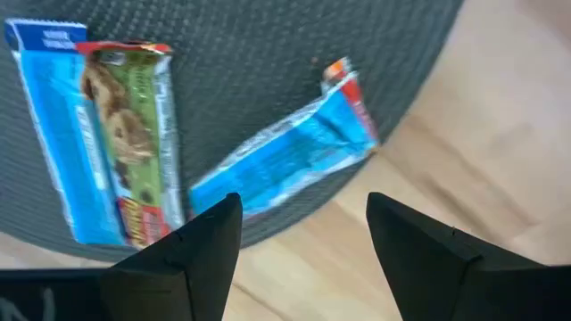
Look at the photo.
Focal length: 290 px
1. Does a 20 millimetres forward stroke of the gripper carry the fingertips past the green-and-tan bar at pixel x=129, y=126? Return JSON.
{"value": false}
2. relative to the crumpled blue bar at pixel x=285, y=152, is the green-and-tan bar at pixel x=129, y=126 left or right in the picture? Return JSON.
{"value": "left"}
